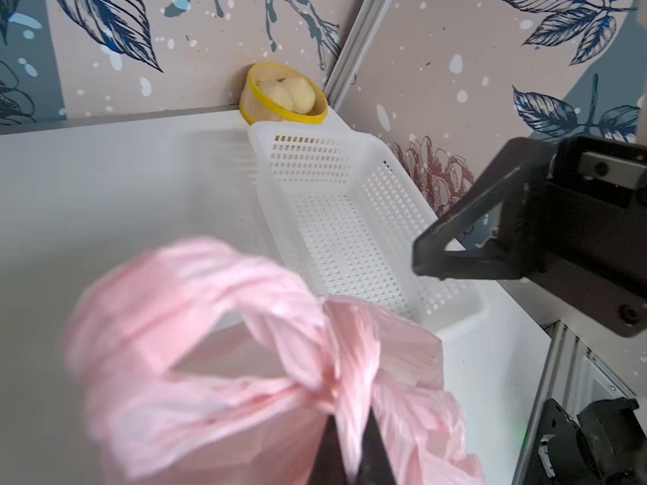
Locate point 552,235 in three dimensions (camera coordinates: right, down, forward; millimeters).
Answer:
(113, -3, 163)

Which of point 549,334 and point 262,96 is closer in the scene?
point 262,96

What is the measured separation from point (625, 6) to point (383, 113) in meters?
0.467

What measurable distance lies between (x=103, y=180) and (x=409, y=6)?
0.657 meters

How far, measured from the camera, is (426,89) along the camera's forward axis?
740 millimetres

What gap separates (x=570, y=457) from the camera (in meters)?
0.446

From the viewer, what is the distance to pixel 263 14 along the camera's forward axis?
0.629 meters

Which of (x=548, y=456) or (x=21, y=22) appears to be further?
(x=548, y=456)

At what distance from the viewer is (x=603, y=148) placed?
0.473 feet

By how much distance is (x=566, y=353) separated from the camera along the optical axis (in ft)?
2.159

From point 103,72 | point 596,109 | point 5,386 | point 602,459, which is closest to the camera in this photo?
point 5,386

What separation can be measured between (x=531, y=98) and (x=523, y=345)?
432 millimetres

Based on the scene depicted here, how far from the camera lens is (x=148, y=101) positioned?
0.588 metres

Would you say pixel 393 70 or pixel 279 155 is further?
pixel 393 70

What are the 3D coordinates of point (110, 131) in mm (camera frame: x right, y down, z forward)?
(-303, -151, 511)

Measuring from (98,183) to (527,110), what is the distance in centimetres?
71.7

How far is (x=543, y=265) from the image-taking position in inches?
6.62

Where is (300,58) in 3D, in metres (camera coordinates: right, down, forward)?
(-0.049, -0.389, 0.768)

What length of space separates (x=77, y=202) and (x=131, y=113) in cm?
22.1

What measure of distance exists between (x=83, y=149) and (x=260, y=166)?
0.235 m

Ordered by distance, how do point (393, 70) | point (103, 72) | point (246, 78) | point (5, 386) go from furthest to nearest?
point (393, 70), point (246, 78), point (103, 72), point (5, 386)

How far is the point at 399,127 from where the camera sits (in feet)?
2.676

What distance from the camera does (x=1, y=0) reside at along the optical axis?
0.395 metres
